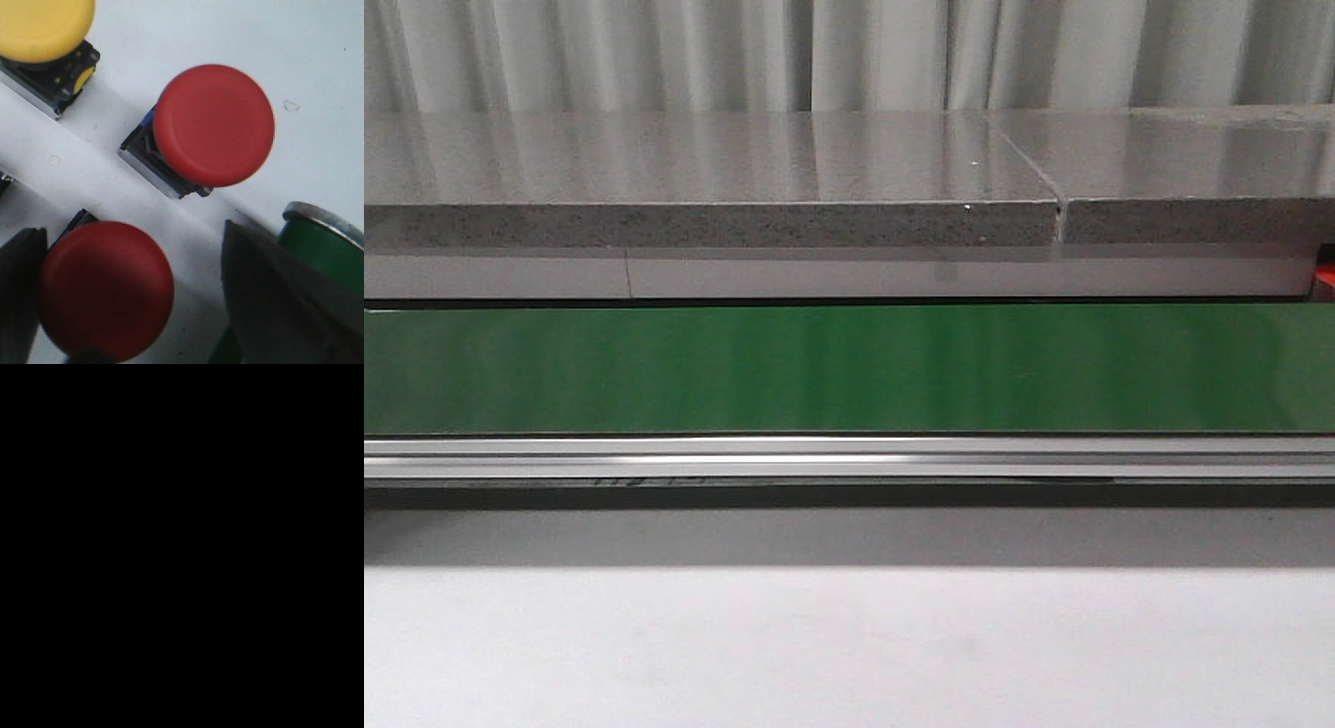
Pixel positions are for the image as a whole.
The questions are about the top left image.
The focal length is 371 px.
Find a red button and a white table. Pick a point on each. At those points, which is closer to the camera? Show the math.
Red button: at (105, 287), depth: about 10.2 cm
White table: at (315, 45), depth: about 20.9 cm
Depths: 10.2 < 20.9
Closer to the camera: red button
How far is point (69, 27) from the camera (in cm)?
10.9
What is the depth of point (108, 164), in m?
0.182
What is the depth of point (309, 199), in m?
0.197
